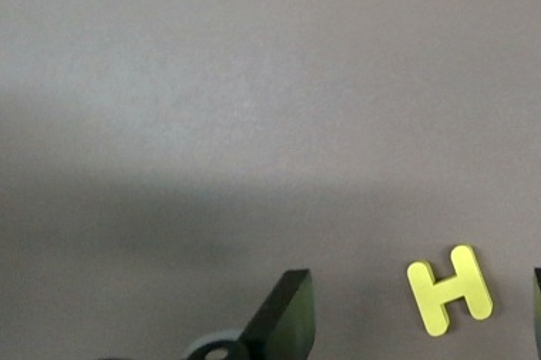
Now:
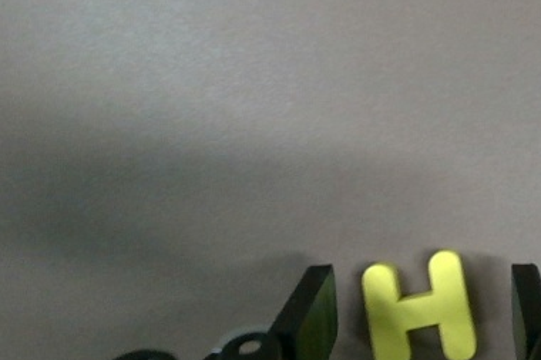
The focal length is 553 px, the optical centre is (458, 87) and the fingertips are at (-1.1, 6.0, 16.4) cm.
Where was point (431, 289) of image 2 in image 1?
[455, 273]
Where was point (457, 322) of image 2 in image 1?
[476, 293]
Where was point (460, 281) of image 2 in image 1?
[475, 264]
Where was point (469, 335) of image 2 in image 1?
[486, 300]
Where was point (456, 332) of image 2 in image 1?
[476, 300]
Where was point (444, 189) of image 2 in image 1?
[450, 202]
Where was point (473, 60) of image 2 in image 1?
[458, 105]
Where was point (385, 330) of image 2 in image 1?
[428, 305]
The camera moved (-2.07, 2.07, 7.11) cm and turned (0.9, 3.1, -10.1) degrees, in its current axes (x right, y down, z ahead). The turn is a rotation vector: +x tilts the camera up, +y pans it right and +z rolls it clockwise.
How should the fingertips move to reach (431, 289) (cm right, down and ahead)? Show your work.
Same point in image 1: (455, 273)
Lens distortion: small
Corrected for the turn = (455, 273) rotated by (-0.9, -3.1, 10.1) degrees = (391, 277)
Parallax in x = 391 - 431 = -40 px
Pixels from centre = 391 - 458 = -67 px
Depth = (focal length × move right - pixels from centre × move ahead) / parallax = (553 × (-2.07) - (-67) × 7.11) / (-40) = (-1144.71 - (-476.37)) / (-40) = -668.34 / (-40) = 16.7 cm
Right of the camera = (x - centre x) × depth / focal length = (431 - 458) × 16.7 / 553 = -0.8 cm
Down from the camera = (y - centre y) × depth / focal length = (289 - 87) × 16.7 / 553 = 6.1 cm
From the fingertips = (right, down, depth) - fingertips = (-0.8, 6.1, 16.7) - (-1.1, 6.0, 16.4) = (0.3, 0.1, 0.3) cm
Would closing now pinch that exact spot? yes
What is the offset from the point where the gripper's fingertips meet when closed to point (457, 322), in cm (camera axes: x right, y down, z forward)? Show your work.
Same point in image 1: (476, 293)
Lens distortion: small
Corrected for the turn = (476, 293) rotated by (-0.9, -3.1, 10.1) degrees = (409, 301)
Parallax in x = 409 - 457 = -48 px
Pixels from centre = 409 - 458 = -49 px
Depth = (focal length × move right - pixels from centre × move ahead) / parallax = (553 × (-2.07) - (-49) × 7.11) / (-48) = (-1144.71 - (-348.39)) / (-48) = -796.32 / (-48) = 16.6 cm
Right of the camera = (x - centre x) × depth / focal length = (457 - 458) × 16.6 / 553 = 0.0 cm
Down from the camera = (y - centre y) × depth / focal length = (322 - 87) × 16.6 / 553 = 7.1 cm
From the fingertips = (right, down, depth) - fingertips = (0.0, 7.1, 16.6) - (-1.1, 6.0, 16.4) = (1.1, 1.1, 0.2) cm
Would closing now pinch that exact spot? maybe
